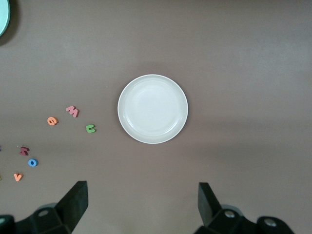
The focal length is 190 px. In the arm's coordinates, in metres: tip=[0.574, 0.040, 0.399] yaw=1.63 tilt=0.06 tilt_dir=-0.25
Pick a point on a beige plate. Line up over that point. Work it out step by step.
Beige plate: at (153, 109)
Where the gripper would land: (154, 114)
Error right in the picture ≈ -0.003 m
Error up in the picture ≈ 0.016 m
Picture right, in the arm's axes = (cos(yaw), sin(yaw)) = (cos(1.63), sin(1.63)) = (-0.059, 0.998)
Picture up, in the arm's axes = (-sin(yaw), cos(yaw)) = (-0.998, -0.059)
Move = error right · picture right + error up · picture up = -0.003 · (-0.059, 0.998) + 0.016 · (-0.998, -0.059) = (-0.016, -0.004) m
Target = tip + move = (0.574, 0.040) + (-0.016, -0.004) = (0.558, 0.036) m
Length of the move = √((-0.016)² + (-0.004)²) = 0.016 m
Lined up before moving (within 0.02 m)? 0.016 < 0.02, so yes
